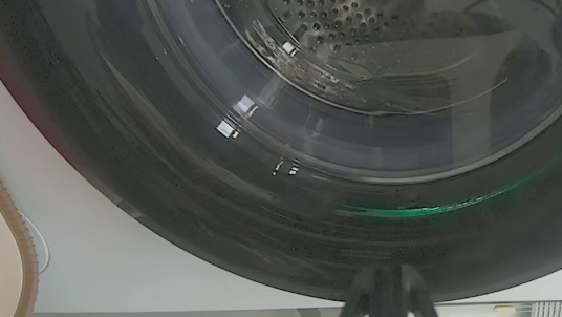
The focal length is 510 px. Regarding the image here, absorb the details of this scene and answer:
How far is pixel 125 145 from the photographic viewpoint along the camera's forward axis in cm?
38.6

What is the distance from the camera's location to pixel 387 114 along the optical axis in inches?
15.91

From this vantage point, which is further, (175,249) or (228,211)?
(175,249)

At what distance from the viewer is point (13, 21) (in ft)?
1.178

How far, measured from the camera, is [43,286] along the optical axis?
0.568m

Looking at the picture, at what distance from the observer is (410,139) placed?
39.4 cm

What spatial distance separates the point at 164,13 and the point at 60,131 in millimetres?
108

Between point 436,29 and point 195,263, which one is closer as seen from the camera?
point 436,29

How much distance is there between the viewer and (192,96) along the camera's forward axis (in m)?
0.390

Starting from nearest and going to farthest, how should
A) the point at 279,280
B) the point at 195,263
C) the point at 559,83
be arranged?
the point at 559,83 → the point at 279,280 → the point at 195,263

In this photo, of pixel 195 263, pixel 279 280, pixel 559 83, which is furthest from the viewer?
pixel 195 263

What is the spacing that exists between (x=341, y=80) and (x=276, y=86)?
0.052 meters

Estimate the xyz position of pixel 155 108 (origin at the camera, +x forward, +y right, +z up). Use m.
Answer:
(0.379, -0.081, 0.031)

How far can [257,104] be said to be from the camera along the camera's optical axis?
0.423 m

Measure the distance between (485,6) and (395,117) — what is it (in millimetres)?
103

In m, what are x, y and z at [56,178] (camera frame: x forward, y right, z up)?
(0.482, -0.187, -0.021)

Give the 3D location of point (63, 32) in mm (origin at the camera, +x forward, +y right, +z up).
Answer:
(358, -129, 75)

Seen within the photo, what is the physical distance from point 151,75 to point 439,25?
7.92 inches

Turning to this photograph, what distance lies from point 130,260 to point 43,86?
0.204 metres

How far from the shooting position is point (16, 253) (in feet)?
1.631

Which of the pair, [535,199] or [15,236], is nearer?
[535,199]

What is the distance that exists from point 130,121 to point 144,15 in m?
0.070

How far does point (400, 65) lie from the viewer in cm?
39.0
